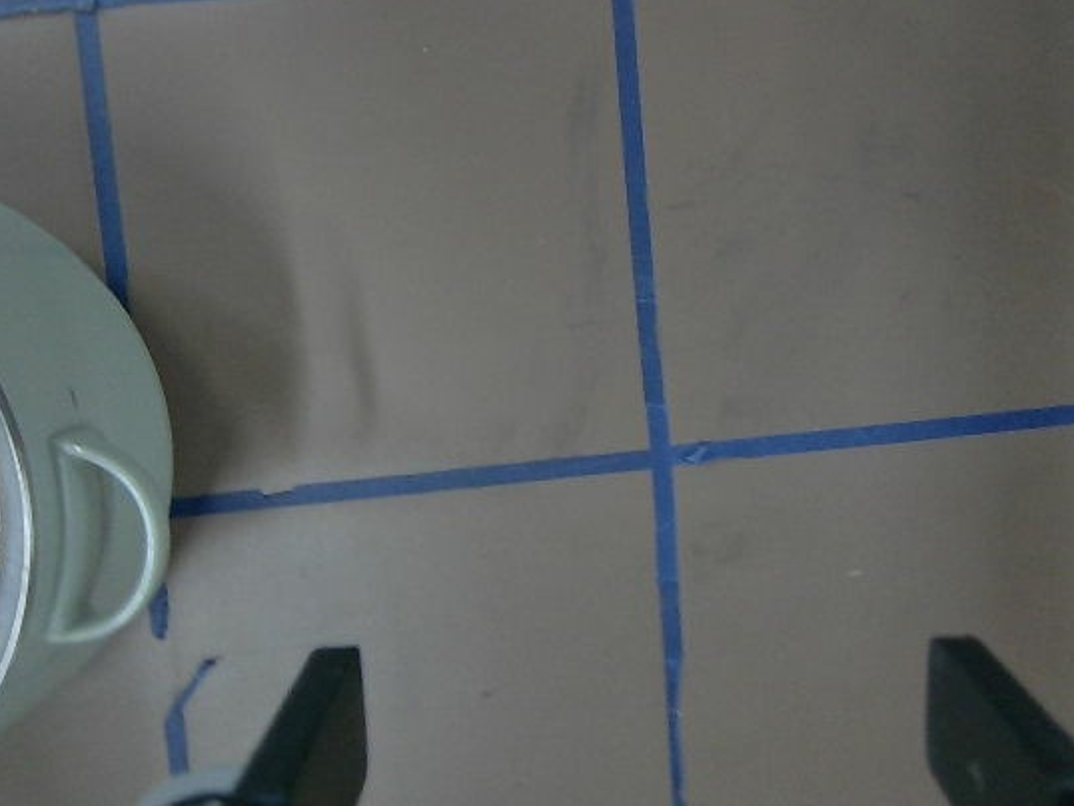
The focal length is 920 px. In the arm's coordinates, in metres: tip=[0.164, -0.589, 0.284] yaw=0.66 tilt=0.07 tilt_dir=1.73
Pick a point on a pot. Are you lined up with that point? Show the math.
Pot: pixel (50, 437)
Spot straight below the gripper: (579, 432)
Gap right in the picture ~ -0.182 m
Gap up in the picture ~ 0.020 m
Picture right, in the arm's axes = (cos(yaw), sin(yaw)) = (cos(0.66), sin(0.66)) = (0.790, 0.613)
Picture up, in the arm's axes = (-sin(yaw), cos(yaw)) = (-0.613, 0.790)
Move = gap right * picture right + gap up * picture up = -0.182 * (0.790, 0.613) + 0.020 * (-0.613, 0.790) = (-0.156, -0.096) m
Target = tip + move = (0.164, -0.589) + (-0.156, -0.096) = (0.008, -0.685) m
Distance to move = sqrt((-0.156)**2 + (-0.096)**2) = 0.183 m
Lined up (within 0.02 m)? 0.183 >= 0.02, so no
